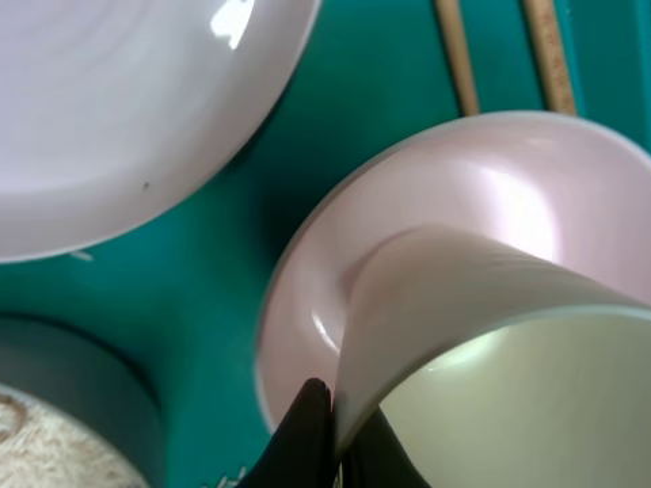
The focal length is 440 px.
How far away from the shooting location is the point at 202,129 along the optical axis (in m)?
0.128

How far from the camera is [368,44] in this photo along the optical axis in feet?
0.430

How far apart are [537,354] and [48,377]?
0.142 metres

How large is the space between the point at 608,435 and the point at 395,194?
0.090 meters

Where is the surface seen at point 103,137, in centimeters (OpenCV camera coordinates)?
(-6.4, -3.1, 12.8)

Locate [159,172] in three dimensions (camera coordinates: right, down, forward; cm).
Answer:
(-4.9, -2.1, 13.0)

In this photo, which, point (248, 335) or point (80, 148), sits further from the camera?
point (248, 335)

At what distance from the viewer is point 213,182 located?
0.139 m

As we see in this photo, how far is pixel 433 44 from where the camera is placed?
133 mm

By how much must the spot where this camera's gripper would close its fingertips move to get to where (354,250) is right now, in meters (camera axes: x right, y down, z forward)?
(0.009, -0.032, 0.057)

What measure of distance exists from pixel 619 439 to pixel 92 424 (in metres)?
0.137

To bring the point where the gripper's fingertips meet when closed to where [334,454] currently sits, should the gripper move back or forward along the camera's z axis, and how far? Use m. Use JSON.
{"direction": "back", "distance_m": 0.027}

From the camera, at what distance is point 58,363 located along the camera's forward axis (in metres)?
0.133

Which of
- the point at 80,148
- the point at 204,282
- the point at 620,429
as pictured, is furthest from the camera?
the point at 204,282

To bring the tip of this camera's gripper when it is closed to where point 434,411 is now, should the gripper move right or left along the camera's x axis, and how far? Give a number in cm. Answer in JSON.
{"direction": "right", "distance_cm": 3.3}

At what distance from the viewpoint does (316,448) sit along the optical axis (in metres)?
0.065

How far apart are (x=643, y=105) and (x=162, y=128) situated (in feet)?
0.491

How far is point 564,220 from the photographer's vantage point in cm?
15.2

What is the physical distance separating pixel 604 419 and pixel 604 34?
0.369 ft

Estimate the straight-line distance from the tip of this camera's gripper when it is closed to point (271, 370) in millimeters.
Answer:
68

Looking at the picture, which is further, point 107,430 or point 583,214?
point 583,214

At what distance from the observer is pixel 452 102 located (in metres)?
0.139

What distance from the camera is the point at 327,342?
0.531 feet

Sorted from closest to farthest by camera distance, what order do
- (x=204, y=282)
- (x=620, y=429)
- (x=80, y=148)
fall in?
(x=620, y=429) < (x=80, y=148) < (x=204, y=282)

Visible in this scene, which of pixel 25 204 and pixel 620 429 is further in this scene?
pixel 25 204

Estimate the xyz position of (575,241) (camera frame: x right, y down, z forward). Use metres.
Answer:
(0.089, -0.001, 0.154)

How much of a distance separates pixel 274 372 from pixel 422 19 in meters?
0.126
